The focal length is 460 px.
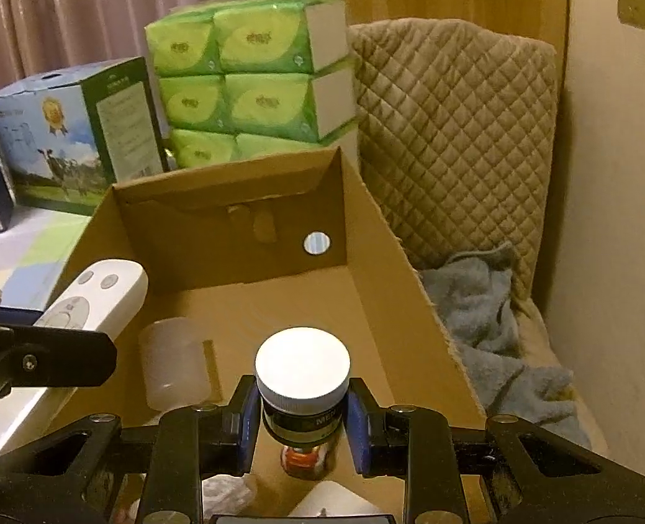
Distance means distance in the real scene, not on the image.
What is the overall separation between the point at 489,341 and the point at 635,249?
0.29 metres

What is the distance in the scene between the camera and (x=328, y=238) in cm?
44.9

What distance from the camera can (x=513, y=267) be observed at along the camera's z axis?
0.80m

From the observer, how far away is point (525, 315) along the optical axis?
815 mm

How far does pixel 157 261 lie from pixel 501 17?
0.66m

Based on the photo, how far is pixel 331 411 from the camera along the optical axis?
12.4 cm

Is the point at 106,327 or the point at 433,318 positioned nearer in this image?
the point at 106,327

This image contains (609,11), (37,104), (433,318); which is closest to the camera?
(433,318)

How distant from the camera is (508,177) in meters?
0.74

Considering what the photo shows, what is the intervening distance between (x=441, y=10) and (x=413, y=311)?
2.002 ft

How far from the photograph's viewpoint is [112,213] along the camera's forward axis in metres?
0.37

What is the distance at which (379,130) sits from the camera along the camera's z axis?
690 mm

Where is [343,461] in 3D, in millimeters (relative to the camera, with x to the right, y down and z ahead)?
(15, 133, 291)

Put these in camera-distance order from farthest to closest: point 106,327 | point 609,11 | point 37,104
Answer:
point 609,11 → point 37,104 → point 106,327

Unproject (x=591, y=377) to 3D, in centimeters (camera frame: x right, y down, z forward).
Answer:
(52.3, 21.6, 77.1)

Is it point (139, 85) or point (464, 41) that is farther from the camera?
point (464, 41)

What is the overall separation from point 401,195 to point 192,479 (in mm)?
707

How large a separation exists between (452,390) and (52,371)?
0.16 meters

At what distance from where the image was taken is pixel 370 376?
349 millimetres

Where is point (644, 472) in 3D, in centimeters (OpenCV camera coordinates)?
(55.5, 34.9, 59.3)

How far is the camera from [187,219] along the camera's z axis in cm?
40.5

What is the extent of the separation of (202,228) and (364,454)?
34.5 centimetres
